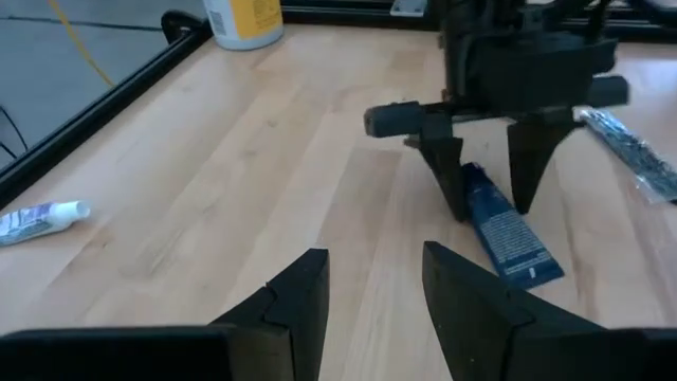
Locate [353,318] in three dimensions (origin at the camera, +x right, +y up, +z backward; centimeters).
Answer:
(0.8, -8.2, -22.8)

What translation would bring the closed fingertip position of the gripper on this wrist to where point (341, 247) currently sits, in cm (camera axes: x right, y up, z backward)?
(-1.0, -2.2, -15.7)

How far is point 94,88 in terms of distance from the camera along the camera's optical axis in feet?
7.12

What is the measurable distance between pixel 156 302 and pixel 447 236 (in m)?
0.22

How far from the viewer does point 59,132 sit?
1.219ft

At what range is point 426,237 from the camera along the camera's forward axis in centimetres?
26.8

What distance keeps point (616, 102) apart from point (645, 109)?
0.19m

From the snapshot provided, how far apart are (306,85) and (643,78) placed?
402 mm

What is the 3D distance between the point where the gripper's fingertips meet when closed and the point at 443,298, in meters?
0.03

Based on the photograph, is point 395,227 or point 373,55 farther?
point 373,55

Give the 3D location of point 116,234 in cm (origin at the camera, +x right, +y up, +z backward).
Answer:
(-19.2, -3.4, -29.0)

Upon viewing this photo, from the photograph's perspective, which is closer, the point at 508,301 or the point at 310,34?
the point at 508,301

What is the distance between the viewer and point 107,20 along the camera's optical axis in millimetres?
3002

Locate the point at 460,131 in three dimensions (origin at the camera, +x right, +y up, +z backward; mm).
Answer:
(123, 65, -354)

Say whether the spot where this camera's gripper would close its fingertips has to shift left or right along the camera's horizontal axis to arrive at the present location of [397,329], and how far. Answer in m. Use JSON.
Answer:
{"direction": "right", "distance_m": 0.026}

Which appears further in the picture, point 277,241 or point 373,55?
point 373,55

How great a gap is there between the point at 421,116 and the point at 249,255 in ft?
0.54

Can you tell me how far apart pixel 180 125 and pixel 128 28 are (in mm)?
3248

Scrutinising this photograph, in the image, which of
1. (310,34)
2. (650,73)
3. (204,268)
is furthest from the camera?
(310,34)

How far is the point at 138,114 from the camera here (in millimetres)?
415

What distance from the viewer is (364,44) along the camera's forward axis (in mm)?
504

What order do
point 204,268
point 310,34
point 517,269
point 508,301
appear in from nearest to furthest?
point 508,301, point 517,269, point 204,268, point 310,34

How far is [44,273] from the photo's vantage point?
26.8cm

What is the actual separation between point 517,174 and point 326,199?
0.16 meters

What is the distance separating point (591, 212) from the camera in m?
0.27

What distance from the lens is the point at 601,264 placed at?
0.24m

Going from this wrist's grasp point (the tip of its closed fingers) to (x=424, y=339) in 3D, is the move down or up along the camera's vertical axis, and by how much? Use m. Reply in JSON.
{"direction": "down", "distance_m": 0.072}
